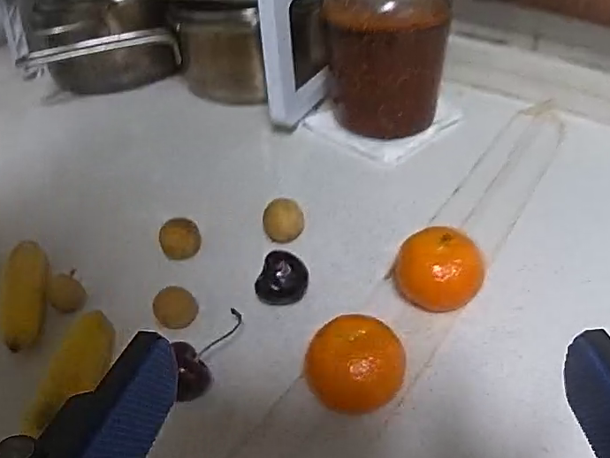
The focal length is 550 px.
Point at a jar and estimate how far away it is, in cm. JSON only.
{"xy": [384, 4], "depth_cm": 37.9}
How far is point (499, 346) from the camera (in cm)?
27.7
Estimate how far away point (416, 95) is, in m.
0.422
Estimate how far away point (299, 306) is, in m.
0.304
